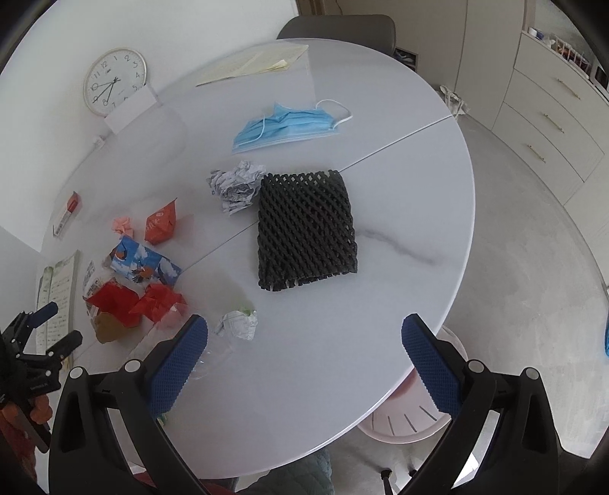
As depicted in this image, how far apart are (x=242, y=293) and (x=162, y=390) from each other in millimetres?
176

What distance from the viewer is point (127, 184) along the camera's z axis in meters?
0.374

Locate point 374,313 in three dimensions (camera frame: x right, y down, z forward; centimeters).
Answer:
(6.6, 5.8, 20.7)

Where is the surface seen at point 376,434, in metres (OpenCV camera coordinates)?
(0.135, 0.342, 0.324)

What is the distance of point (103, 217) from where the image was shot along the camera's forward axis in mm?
353

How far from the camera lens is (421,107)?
1.036 feet

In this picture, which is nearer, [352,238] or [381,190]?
[352,238]

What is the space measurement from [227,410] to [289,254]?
0.577 ft

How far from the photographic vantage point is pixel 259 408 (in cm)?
18.7

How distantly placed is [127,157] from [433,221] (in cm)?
65.4

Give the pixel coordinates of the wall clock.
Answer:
[113,80]

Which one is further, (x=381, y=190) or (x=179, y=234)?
(x=179, y=234)

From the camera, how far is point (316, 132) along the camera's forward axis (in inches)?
12.40

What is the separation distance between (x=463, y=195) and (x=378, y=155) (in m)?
0.123

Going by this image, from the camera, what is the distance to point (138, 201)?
0.339m

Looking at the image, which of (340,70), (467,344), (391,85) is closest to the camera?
(391,85)

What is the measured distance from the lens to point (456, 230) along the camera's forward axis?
223 mm

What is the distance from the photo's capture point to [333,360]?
0.197 m
